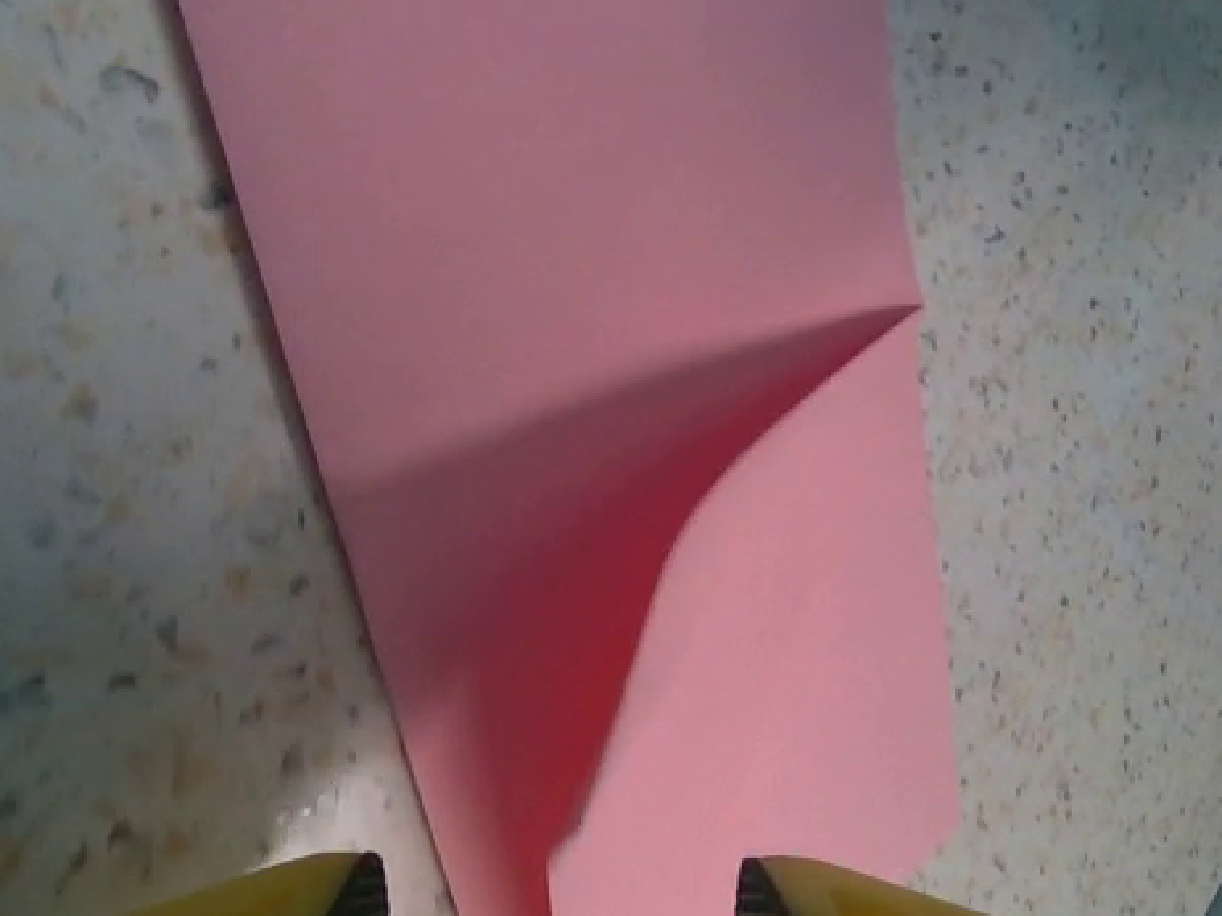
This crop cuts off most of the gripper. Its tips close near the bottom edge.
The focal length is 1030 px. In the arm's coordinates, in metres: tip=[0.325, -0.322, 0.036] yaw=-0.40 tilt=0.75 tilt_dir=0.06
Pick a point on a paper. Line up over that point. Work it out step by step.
Paper: at (560, 149)
Going straight down, the gripper lands at: (419, 818)
Offset right in the image ≈ 0.018 m
Offset up in the image ≈ 0.071 m
Image right, in the arm's axes = (cos(yaw), sin(yaw)) = (cos(-0.40), sin(-0.40)) = (0.921, -0.389)
Image up, in the arm's axes = (-sin(yaw), cos(yaw)) = (0.389, 0.921)
Move = offset right × image right + offset up × image up = 0.018 × (0.921, -0.389) + 0.071 × (0.389, 0.921) = (0.044, 0.058) m
Goal = tip + move = (0.325, -0.322) + (0.044, 0.058) = (0.369, -0.264) m
Length of the move = √(0.044² + 0.058²) = 0.073 m
Already lined up (within 0.02 m)? 0.073 ≥ 0.02, so no
